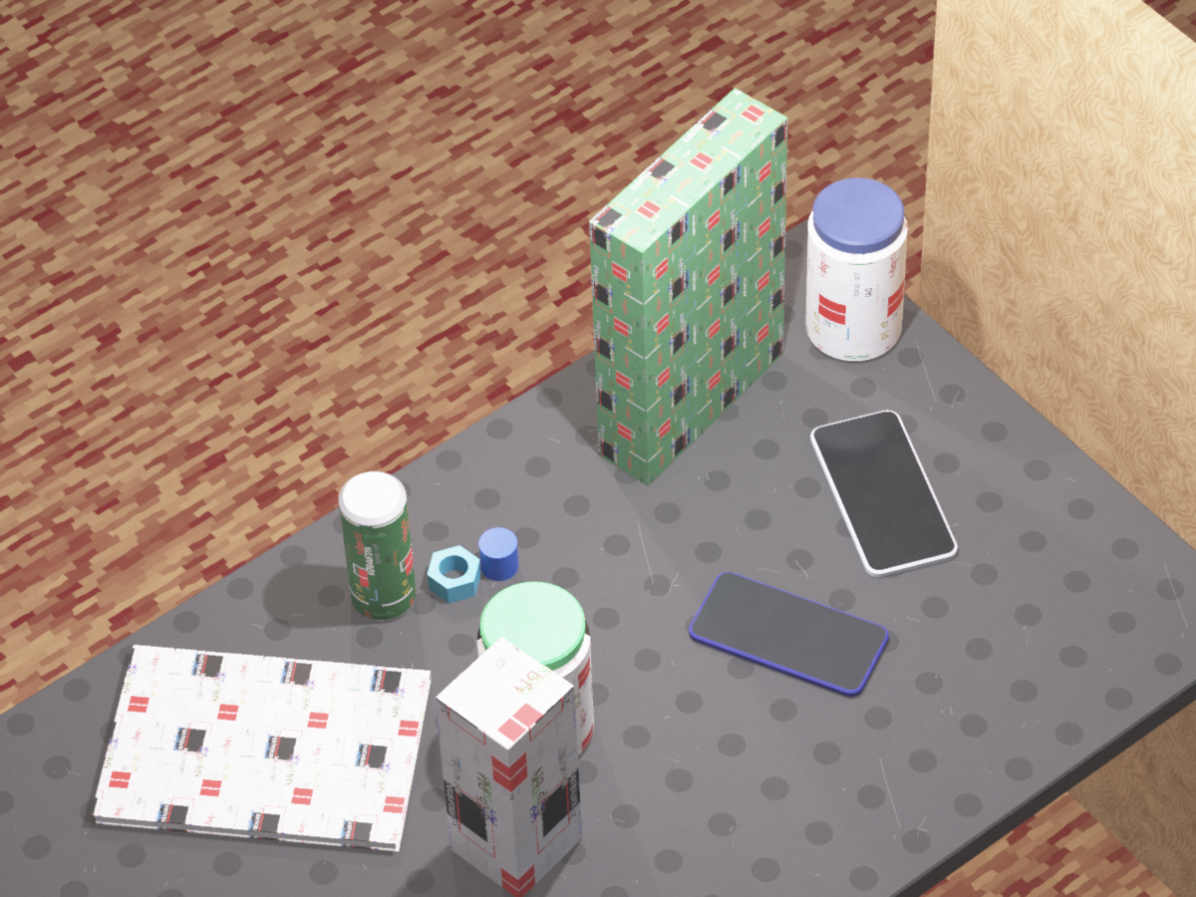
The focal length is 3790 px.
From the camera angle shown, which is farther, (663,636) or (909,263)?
(909,263)

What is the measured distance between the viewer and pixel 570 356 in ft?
13.869

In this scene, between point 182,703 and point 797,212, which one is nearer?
point 182,703

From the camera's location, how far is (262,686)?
301.2 cm

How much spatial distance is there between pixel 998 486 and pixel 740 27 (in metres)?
1.519

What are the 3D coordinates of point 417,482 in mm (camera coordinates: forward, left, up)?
(3152, 150, -29)

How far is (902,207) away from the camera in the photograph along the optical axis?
10.270 ft

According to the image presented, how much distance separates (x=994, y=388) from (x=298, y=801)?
2.304 ft

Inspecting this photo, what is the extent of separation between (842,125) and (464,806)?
175.7cm

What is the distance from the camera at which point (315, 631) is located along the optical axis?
305.9 cm

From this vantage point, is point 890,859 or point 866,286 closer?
point 890,859

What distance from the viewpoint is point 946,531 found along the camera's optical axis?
10.156 feet

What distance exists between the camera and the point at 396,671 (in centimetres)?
301.8

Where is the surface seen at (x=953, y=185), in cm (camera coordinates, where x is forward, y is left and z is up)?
(340.4, -31.9, 23.6)

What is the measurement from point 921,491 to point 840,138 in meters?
1.364

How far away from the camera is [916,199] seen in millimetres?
4362

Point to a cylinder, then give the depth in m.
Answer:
[498,554], 3.064 m

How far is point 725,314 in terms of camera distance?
3.095 m
